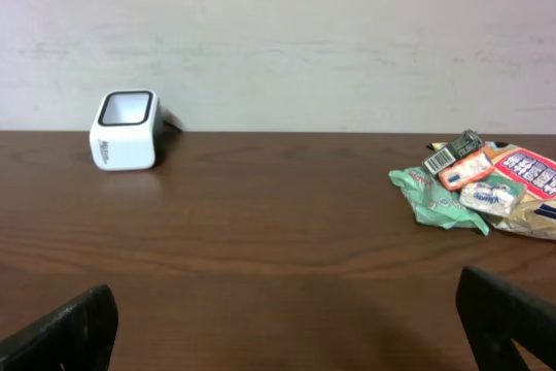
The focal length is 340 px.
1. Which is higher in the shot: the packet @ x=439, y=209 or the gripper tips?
In the shot, the packet @ x=439, y=209 appears higher than the gripper tips.
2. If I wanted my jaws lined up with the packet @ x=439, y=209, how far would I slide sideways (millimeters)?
About 177 millimeters right.
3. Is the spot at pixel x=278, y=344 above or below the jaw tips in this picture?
The spot at pixel x=278, y=344 appears below the jaw tips in the picture.
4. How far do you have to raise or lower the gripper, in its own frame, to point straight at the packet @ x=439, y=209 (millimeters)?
Move the gripper 107 millimeters down.
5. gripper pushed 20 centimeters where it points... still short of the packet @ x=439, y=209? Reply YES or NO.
YES
